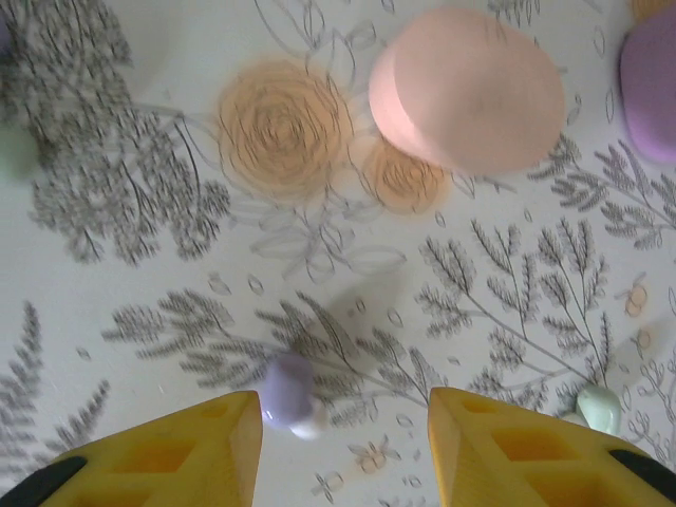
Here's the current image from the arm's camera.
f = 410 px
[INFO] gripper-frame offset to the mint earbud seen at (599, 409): Right 98 mm, then down 48 mm, then forward 46 mm.
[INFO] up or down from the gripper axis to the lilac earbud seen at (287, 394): Down.
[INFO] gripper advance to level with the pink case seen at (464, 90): 51 mm.
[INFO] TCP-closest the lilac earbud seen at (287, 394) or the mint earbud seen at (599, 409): The lilac earbud.
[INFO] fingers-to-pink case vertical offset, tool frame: Up 65 mm.
